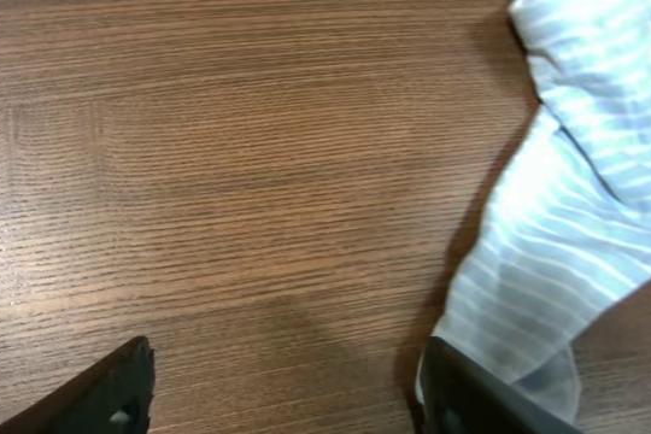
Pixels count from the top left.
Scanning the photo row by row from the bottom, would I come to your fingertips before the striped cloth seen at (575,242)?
Yes.
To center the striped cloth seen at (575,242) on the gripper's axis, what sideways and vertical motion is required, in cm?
The gripper should go 15 cm right and 3 cm down.
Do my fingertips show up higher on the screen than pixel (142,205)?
No.
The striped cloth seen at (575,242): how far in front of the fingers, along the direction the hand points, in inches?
Approximately 4 in.
